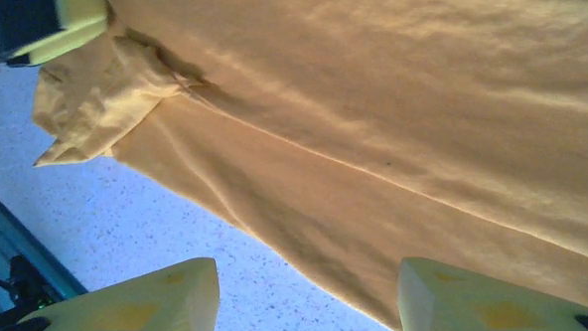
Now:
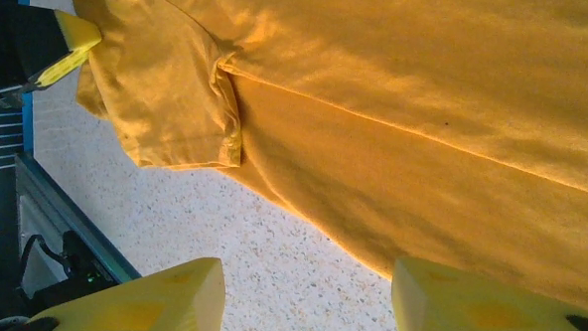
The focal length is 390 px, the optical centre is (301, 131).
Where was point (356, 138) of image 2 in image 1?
[311, 173]
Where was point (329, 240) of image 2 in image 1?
[287, 264]
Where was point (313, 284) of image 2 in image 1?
[272, 306]
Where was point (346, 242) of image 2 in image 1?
[302, 266]
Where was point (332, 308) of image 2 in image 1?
[289, 328]
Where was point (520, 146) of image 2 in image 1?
[448, 186]
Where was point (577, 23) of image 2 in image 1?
[490, 87]
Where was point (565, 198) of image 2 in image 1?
[483, 229]
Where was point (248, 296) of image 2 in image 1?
hidden
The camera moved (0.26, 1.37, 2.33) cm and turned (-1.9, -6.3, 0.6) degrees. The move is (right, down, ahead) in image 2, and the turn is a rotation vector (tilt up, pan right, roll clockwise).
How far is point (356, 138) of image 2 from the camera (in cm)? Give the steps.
In image 1: (311, 173)
Lens distortion: small
Without the rotation = (311, 173) rotated by (1.9, 6.3, -0.6) degrees = (354, 160)
Parallax in y = 160 - 138 = 22 px
Pixels from centre = 160 - 131 = 29 px
Depth = (focal length * move down - pixels from centre * move ahead) / parallax = (390 * 1.37 - 29 * 2.33) / 22 = (534.3 - 67.57) / 22 = 466.73 / 22 = 21.2 cm
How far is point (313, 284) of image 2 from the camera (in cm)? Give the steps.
In image 1: (272, 306)
Lens distortion: small
Without the rotation = (272, 306) rotated by (1.9, 6.3, -0.6) degrees = (317, 290)
Parallax in y = 290 - 284 = 6 px, too small to triangulate
Depth by eye ≈ 25.6 cm
